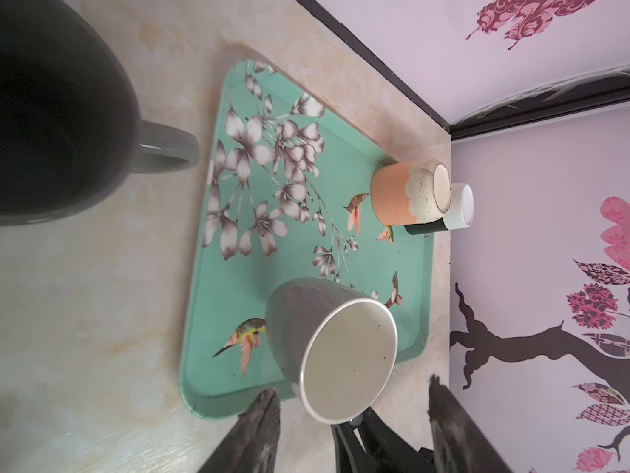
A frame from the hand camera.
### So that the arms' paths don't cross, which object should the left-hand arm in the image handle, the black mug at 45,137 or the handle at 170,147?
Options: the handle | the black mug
the black mug

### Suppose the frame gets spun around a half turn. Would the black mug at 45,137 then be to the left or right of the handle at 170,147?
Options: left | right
right

